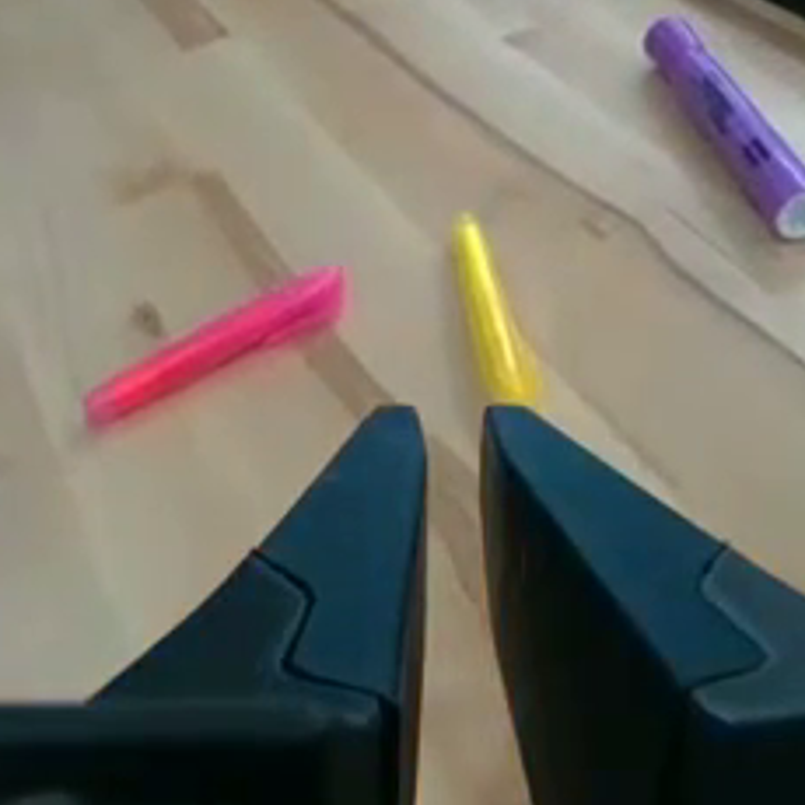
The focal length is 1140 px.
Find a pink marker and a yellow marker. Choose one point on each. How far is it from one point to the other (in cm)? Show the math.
Pink marker: at (302, 309), depth ≈ 34.4 cm
Yellow marker: at (502, 355), depth ≈ 31.2 cm
Difference across the image ≈ 5.7 cm
Depth difference = 34.4 - 31.2 = 3.2 cm
Distance = √(difference across the image² + depth difference²) = √(5.7² + 3.2²) = 6.5 cm
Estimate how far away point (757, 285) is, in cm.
32.9
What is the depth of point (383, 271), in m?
0.36
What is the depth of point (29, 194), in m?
0.43
